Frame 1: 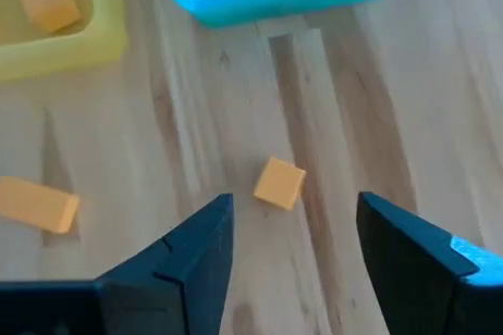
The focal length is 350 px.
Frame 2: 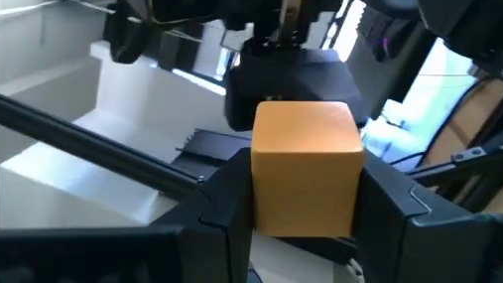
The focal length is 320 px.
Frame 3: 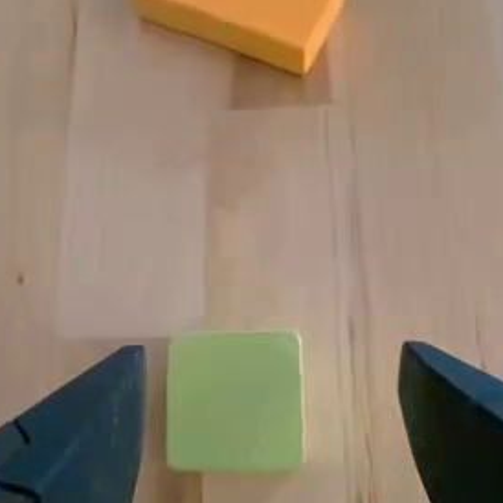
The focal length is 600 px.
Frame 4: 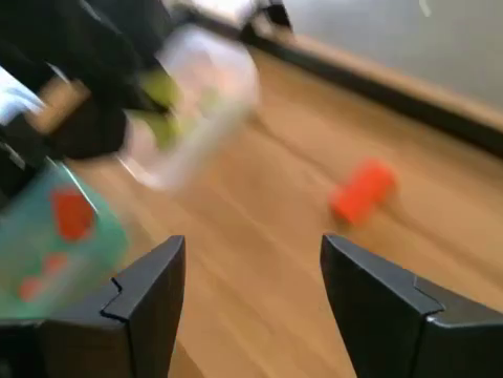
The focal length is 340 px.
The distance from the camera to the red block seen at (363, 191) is 31.9cm.
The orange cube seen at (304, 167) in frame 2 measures 2.9cm across.
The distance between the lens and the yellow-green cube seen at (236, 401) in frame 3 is 13.1cm.
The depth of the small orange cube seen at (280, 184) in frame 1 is 25.5cm.
